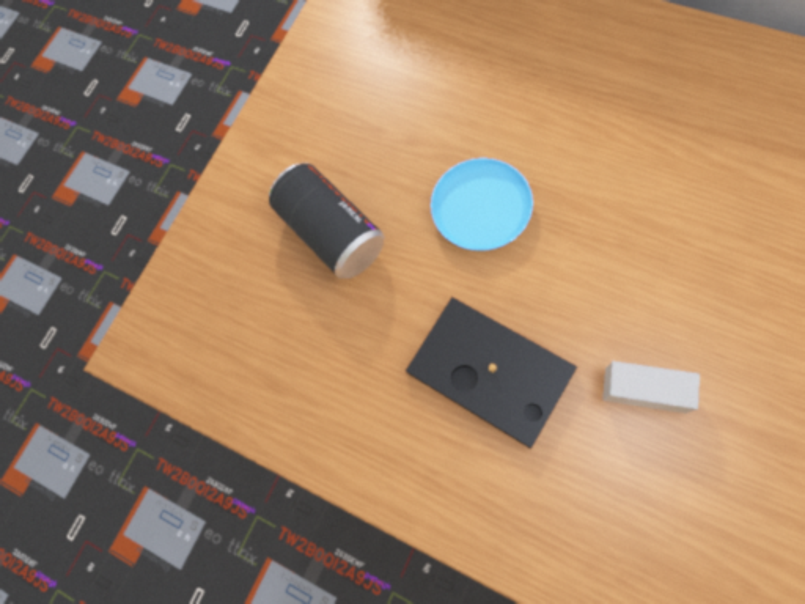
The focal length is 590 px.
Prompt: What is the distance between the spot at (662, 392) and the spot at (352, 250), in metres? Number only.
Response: 0.318

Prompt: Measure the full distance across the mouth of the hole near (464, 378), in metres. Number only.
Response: 0.027

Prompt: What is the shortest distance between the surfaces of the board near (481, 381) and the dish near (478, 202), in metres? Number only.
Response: 0.054

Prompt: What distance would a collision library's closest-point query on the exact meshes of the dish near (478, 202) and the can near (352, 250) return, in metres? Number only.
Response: 0.057

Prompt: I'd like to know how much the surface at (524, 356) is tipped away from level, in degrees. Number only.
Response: 0

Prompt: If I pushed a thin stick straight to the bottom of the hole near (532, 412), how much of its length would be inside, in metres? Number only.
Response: 0.011

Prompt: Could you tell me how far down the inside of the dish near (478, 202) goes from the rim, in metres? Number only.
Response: 0.013

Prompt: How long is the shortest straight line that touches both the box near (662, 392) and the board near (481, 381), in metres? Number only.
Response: 0.028

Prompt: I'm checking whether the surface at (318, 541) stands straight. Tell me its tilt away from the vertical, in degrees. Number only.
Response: 90

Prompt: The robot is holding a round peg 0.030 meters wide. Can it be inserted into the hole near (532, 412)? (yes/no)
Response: no

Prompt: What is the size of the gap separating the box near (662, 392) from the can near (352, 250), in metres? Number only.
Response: 0.256

